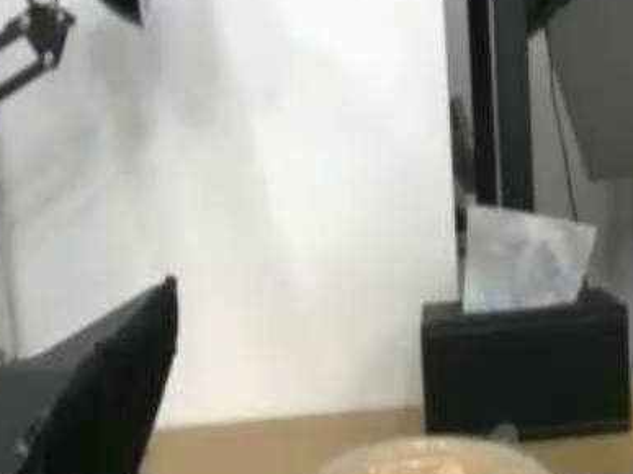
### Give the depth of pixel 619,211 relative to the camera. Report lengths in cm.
Approximately 301.8 centimetres

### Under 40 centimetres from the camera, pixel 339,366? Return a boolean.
False

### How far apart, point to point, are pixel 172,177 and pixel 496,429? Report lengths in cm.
Approximately 45.0 centimetres

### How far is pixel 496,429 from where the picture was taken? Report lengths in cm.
Approximately 72.7 centimetres

